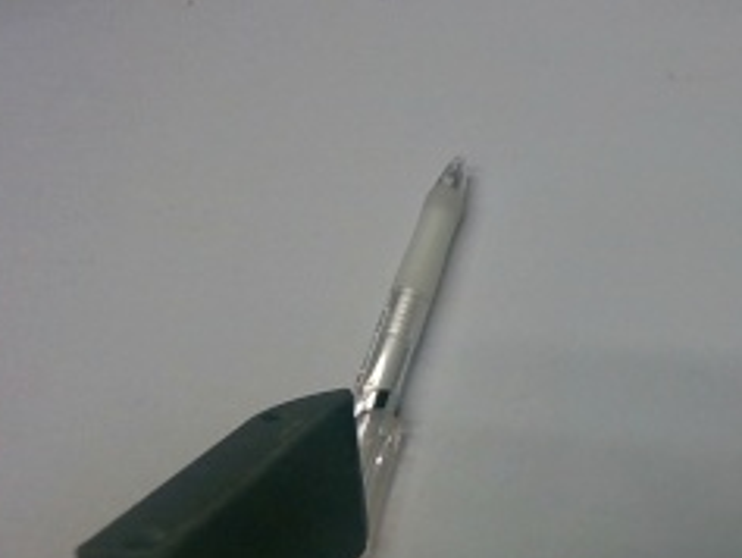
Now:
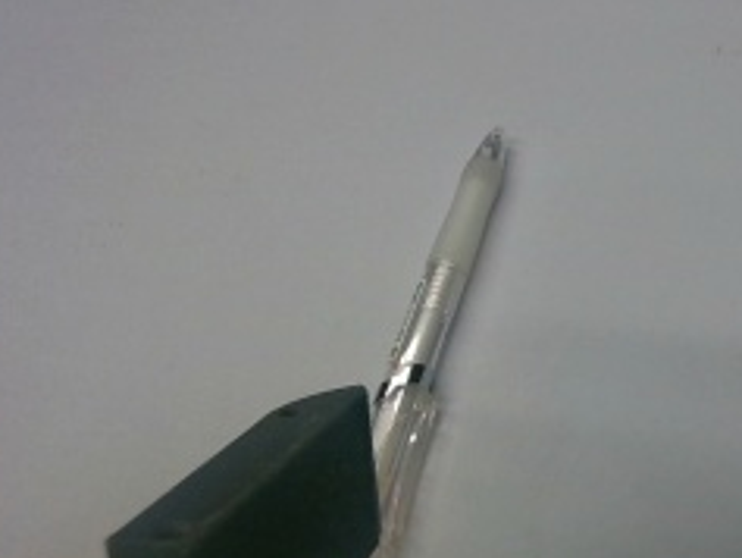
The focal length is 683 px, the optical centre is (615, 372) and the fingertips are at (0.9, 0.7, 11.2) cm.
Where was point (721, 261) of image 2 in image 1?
[686, 278]
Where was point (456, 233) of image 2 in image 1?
[419, 262]
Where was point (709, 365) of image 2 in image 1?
[677, 379]
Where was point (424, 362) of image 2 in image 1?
[389, 387]
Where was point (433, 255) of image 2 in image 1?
[396, 283]
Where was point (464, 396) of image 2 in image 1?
[430, 418]
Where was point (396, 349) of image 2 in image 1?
[361, 375]
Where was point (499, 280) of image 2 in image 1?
[462, 305]
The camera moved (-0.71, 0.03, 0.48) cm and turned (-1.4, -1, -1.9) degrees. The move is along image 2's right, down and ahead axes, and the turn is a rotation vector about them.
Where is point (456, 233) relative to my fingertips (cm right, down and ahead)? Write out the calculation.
Same point in image 1: (419, 262)
Lens distortion: small
Corrected for the turn = (419, 262) rotated by (1.4, 1, 1.9) degrees = (435, 239)
Parallax in x = 435 - 456 = -21 px
Pixels from centre = 435 - 615 = -180 px
Depth = (focal length * move right - pixels from centre * move ahead) / parallax = (683 * (-0.71) - (-180) * 0.48) / (-21) = (-484.93 - (-86.4)) / (-21) = -398.53 / (-21) = 19.0 cm
Right of the camera = (x - centre x) * depth / focal length = (456 - 615) * 19.0 / 683 = -4.4 cm
Down from the camera = (y - centre y) * depth / focal length = (233 - 372) * 19.0 / 683 = -3.9 cm
Offset = (right, down, depth) - fingertips = (-4.4, -3.9, 19.0) - (0.9, 0.7, 11.2) = (-5.3, -4.6, 7.8) cm
Is that point where the fingertips would close? no
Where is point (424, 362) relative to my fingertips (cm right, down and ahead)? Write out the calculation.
Same point in image 1: (389, 387)
Lens distortion: small
Corrected for the turn = (389, 387) rotated by (1.4, 1, 1.9) degrees = (402, 363)
Parallax in x = 402 - 424 = -22 px
Pixels from centre = 402 - 615 = -213 px
Depth = (focal length * move right - pixels from centre * move ahead) / parallax = (683 * (-0.71) - (-213) * 0.48) / (-22) = (-484.93 - (-102.24)) / (-22) = -382.69 / (-22) = 17.4 cm
Right of the camera = (x - centre x) * depth / focal length = (424 - 615) * 17.4 / 683 = -4.9 cm
Down from the camera = (y - centre y) * depth / focal length = (362 - 372) * 17.4 / 683 = -0.3 cm
Offset = (right, down, depth) - fingertips = (-4.9, -0.3, 17.4) - (0.9, 0.7, 11.2) = (-5.8, -1.0, 6.2) cm
Is that point where the fingertips would close? no
